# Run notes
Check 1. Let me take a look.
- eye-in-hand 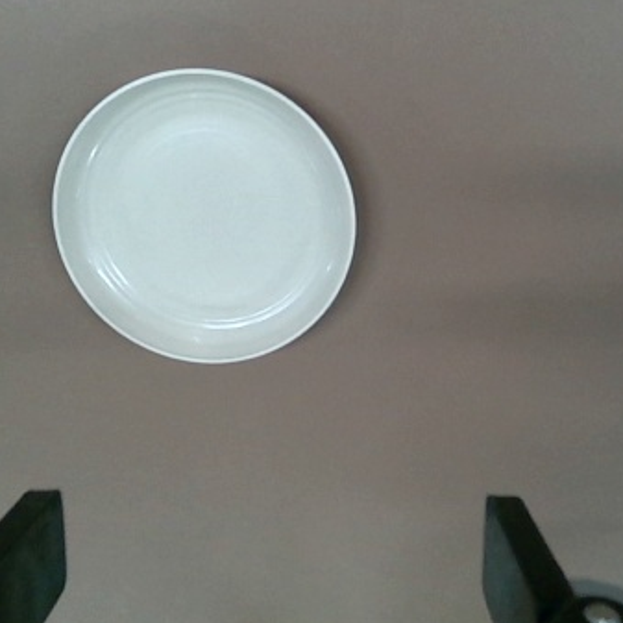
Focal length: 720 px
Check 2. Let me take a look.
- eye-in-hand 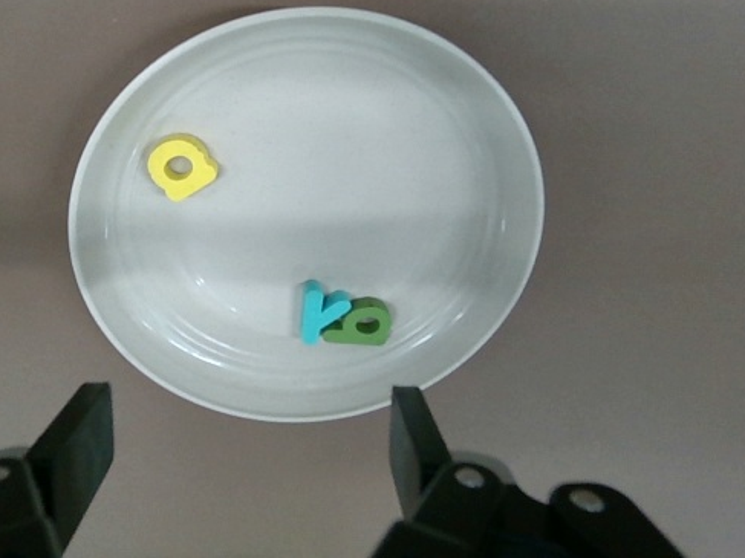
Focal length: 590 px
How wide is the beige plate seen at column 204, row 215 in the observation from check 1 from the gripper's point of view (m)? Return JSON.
{"value_m": 0.199}
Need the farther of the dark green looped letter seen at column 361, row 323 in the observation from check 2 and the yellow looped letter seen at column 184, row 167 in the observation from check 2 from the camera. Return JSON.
{"value": "dark green looped letter"}
